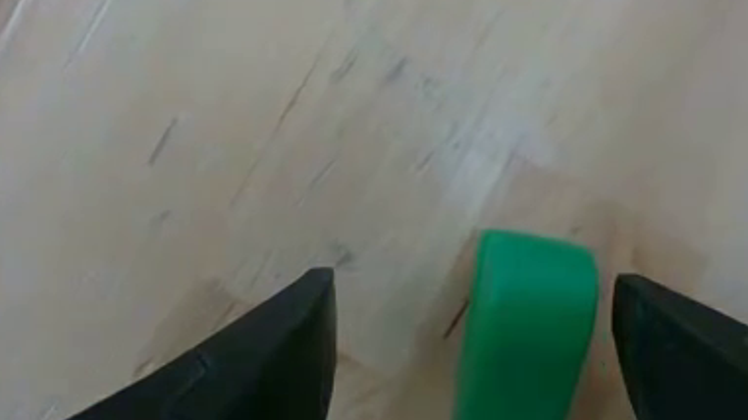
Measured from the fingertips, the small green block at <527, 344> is 0.011 m away.
